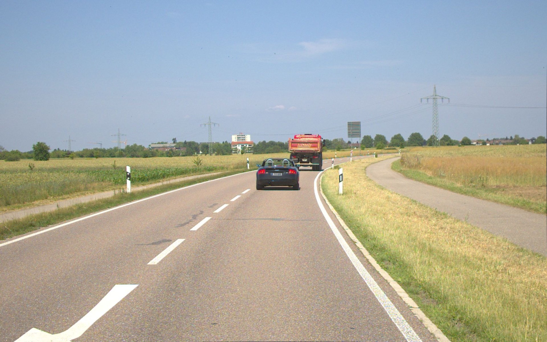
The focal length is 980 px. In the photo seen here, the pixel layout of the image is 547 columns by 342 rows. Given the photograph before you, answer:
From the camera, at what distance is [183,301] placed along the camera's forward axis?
33.0 ft

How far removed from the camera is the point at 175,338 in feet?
26.2

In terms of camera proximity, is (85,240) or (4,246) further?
(85,240)

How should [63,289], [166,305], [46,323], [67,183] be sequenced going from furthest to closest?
[67,183]
[63,289]
[166,305]
[46,323]

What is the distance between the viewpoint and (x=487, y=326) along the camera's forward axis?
28.1ft

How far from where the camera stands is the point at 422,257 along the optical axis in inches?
538

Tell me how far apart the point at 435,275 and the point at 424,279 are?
0.32 metres

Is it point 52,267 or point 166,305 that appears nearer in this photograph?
point 166,305

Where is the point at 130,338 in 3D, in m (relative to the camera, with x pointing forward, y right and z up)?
(8.05, -1.16, -1.40)

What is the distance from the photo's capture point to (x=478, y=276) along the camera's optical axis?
11603 millimetres

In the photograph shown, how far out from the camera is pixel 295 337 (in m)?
8.15

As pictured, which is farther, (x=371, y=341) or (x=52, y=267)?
(x=52, y=267)

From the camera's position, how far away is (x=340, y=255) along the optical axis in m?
14.5

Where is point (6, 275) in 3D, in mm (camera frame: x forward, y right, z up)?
(11957, -3250, -1317)

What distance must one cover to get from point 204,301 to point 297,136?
6799cm

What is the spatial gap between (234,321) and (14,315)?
209cm

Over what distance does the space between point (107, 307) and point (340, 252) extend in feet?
19.6

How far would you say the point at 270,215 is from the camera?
2370cm

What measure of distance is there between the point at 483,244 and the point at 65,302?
30.6ft

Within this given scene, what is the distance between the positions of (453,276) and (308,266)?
7.88ft

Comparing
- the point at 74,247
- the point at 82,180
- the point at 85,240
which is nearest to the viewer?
the point at 74,247

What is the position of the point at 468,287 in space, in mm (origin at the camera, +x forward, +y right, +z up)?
(10497, 2118, -1276)

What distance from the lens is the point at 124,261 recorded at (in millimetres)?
13497
